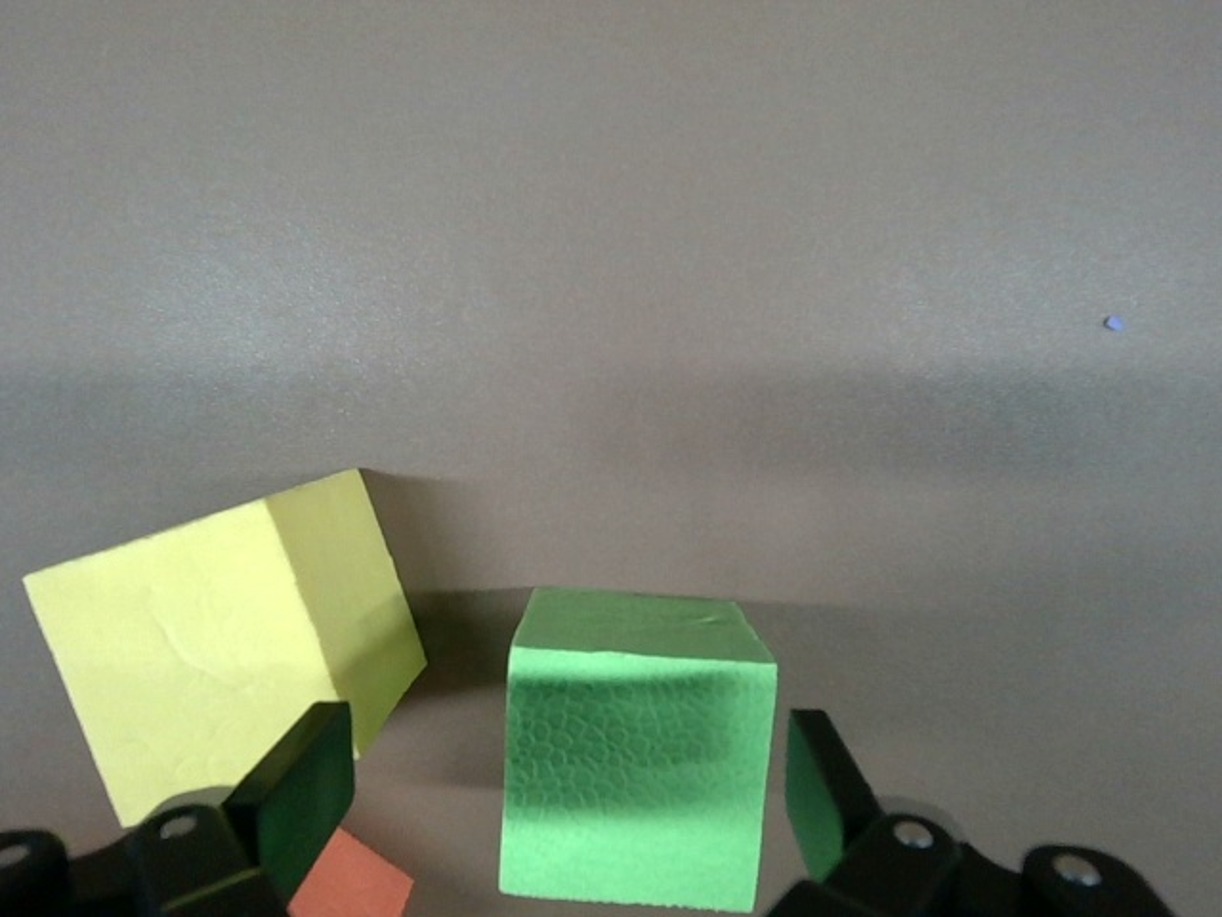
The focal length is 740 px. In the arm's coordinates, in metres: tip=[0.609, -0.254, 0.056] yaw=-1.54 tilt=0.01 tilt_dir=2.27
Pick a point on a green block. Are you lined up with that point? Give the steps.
Green block: pixel (642, 696)
Spot straight below the gripper: (571, 739)
Error right in the image ≈ 0.016 m
Error up in the image ≈ 0.011 m
Image right, in the arm's axes = (cos(yaw), sin(yaw)) = (cos(-1.54), sin(-1.54)) = (0.031, -1.000)
Image up, in the arm's axes = (-sin(yaw), cos(yaw)) = (1.000, 0.031)
Move = error right × image right + error up × image up = 0.016 × (0.031, -1.000) + 0.011 × (1.000, 0.031) = (0.011, -0.016) m
New position = tip + move = (0.609, -0.254) + (0.011, -0.016) = (0.620, -0.270) m
Distance to move = √(0.011² + (-0.016)²) = 0.019 m
Lined up (within 0.02 m)? 0.019 < 0.02, so yes
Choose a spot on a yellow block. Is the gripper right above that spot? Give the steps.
Yellow block: pixel (197, 635)
Spot straight below the gripper: (571, 739)
Error right in the image ≈ -0.084 m
Error up in the image ≈ 0.026 m
Image right, in the arm's axes = (cos(yaw), sin(yaw)) = (cos(-1.54), sin(-1.54)) = (0.031, -1.000)
Image up, in the arm's axes = (-sin(yaw), cos(yaw)) = (1.000, 0.031)
Move = error right × image right + error up × image up = -0.084 × (0.031, -1.000) + 0.026 × (1.000, 0.031) = (0.023, 0.085) m
New position = tip + move = (0.609, -0.254) + (0.023, 0.085) = (0.632, -0.169) m
Distance to move = √(0.023² + 0.085²) = 0.088 m
Lined up (within 0.02 m)? 0.088 ≥ 0.02, so no
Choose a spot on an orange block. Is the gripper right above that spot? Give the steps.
Orange block: pixel (350, 883)
Spot straight below the gripper: (571, 739)
Error right in the image ≈ -0.072 m
Error up in the image ≈ -0.066 m
Image right, in the arm's axes = (cos(yaw), sin(yaw)) = (cos(-1.54), sin(-1.54)) = (0.031, -1.000)
Image up, in the arm's axes = (-sin(yaw), cos(yaw)) = (1.000, 0.031)
Move = error right × image right + error up × image up = -0.072 × (0.031, -1.000) + (-0.066) × (1.000, 0.031) = (-0.068, 0.070) m
New position = tip + move = (0.609, -0.254) + (-0.068, 0.070) = (0.541, -0.184) m
Distance to move = √((-0.068)² + 0.070²) = 0.098 m
Lined up (within 0.02 m)? 0.098 ≥ 0.02, so no
